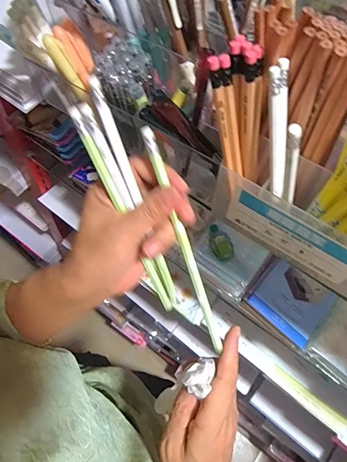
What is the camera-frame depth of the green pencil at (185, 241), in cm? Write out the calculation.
Edge pixels: (145, 126), (221, 352)
Physical span across the view ~ 18.4 cm
Span in the image = sqrt((221 - 145)**2 + (352 - 126)**2) = 238 px
Focal length ~ 340 px
Depth = focal length * physical span / span in the image = 340 * 18.4 / 238 = 26.3 cm
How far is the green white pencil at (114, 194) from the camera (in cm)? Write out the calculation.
Edge pixels: (76, 105), (171, 309)
Physical span across the view ~ 17.9 cm
Span in the image = sqrt((171 - 76)**2 + (309 - 105)**2) = 225 px
Depth = focal length * physical span / span in the image = 340 * 17.9 / 225 = 27.0 cm
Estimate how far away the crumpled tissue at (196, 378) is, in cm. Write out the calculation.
Edge pixels: (201, 357), (201, 400)
Physical span across the view ~ 3.5 cm
Span in the image = 400 - 357 = 43 px
Depth = focal length * physical span / span in the image = 340 * 3.5 / 43 = 27.7 cm
